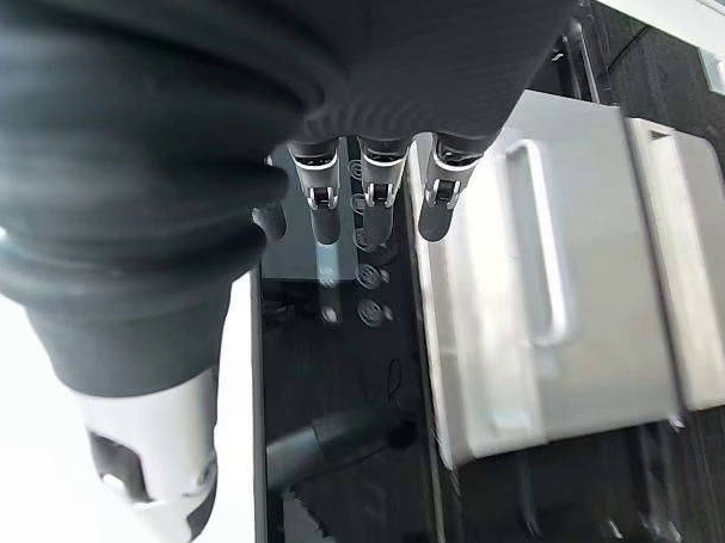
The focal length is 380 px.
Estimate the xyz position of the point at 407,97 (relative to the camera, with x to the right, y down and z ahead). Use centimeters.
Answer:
(0.9, -3.5, 7.8)

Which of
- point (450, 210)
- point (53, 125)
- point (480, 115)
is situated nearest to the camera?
point (53, 125)

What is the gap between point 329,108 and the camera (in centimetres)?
7.5

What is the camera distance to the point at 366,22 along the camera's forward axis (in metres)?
0.056

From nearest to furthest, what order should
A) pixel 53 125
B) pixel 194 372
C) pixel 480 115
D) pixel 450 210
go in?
pixel 53 125 < pixel 194 372 < pixel 480 115 < pixel 450 210

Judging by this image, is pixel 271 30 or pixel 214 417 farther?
pixel 214 417

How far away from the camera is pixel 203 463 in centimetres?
7.4

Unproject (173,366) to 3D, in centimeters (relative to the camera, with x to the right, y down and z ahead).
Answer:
(-3.0, 1.5, 5.9)

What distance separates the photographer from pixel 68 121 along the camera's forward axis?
38 mm

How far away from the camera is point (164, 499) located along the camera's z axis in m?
0.069

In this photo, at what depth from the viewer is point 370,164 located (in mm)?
156

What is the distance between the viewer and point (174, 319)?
0.055m

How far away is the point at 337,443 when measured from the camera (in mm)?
196

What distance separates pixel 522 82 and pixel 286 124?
48 millimetres

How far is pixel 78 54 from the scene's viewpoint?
0.037 m

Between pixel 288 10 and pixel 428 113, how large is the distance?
0.141ft

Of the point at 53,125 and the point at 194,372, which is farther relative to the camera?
the point at 194,372

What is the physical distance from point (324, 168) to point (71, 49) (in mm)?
98

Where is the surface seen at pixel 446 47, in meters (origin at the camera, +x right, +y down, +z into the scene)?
(0.014, -0.037, 0.065)

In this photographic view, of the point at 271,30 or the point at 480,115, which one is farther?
the point at 480,115

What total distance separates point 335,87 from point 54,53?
0.139ft
